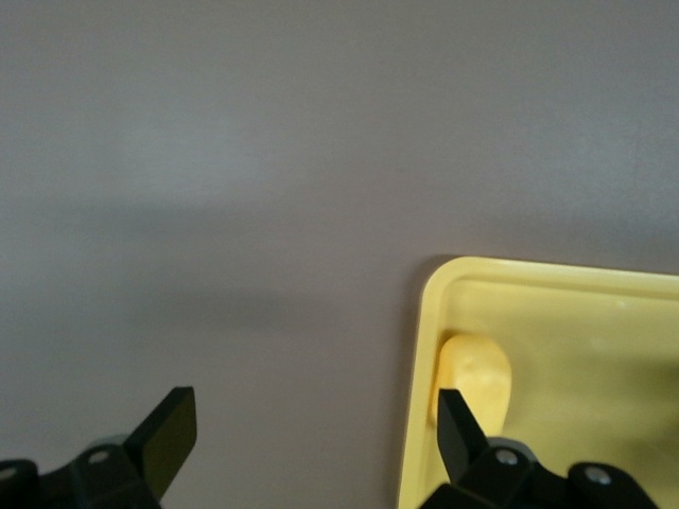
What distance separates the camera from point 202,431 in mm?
393

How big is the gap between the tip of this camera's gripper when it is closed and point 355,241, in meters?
0.196

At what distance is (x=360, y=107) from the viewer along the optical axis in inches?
12.85

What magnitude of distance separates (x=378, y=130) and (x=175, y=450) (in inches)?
10.51

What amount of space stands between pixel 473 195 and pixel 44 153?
1.256 ft

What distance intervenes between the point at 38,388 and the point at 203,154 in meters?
0.298

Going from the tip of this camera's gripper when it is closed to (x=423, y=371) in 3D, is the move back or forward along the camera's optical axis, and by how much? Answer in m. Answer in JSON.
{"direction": "forward", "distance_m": 0.176}

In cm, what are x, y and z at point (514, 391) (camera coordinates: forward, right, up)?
(34.2, 14.3, -11.1)

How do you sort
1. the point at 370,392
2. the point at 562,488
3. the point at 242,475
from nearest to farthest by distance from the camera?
the point at 562,488 → the point at 370,392 → the point at 242,475

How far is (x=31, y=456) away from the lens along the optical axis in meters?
0.428

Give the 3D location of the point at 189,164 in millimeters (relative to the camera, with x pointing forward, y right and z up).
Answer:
(355, -133, 82)

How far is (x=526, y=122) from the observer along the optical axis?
0.312m

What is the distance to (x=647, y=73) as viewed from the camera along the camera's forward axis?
0.297 meters

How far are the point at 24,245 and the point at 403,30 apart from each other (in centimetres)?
39.5

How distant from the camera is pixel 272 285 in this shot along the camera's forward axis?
36.0 centimetres

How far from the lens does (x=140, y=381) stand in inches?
15.54

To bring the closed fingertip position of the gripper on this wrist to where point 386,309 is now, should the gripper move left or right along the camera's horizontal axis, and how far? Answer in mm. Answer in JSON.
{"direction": "right", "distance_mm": 47}

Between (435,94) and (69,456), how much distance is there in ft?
1.630

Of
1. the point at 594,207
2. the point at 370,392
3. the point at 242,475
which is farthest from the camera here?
the point at 242,475

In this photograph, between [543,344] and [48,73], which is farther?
[48,73]

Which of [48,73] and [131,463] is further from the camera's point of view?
[48,73]

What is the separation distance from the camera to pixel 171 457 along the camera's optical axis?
0.429 ft

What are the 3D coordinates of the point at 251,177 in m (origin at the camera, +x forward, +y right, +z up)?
(0.348, -0.077, 0.069)

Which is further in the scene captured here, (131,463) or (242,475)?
(242,475)

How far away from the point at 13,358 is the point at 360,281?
1.197ft

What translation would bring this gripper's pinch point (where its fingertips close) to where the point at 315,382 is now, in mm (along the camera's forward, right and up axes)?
(203, -14, -48)

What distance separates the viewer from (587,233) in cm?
31.9
